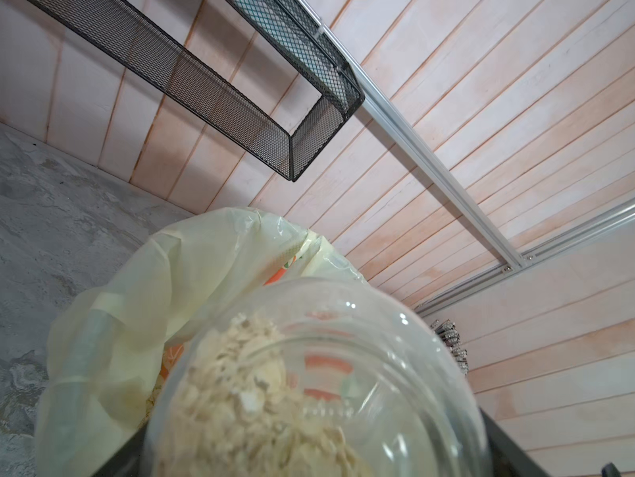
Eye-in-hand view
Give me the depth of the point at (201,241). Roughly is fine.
Close to 0.17 meters.

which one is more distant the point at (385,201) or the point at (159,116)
the point at (385,201)

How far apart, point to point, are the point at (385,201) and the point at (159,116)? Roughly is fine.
Somewhere around 0.44 meters.

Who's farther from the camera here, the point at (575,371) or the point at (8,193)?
The point at (575,371), it's more distant.

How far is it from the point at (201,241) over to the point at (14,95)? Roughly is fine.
Somewhere around 0.42 meters.

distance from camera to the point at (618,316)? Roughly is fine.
Depth: 0.58 meters.

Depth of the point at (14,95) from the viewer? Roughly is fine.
Maybe 0.36 meters.

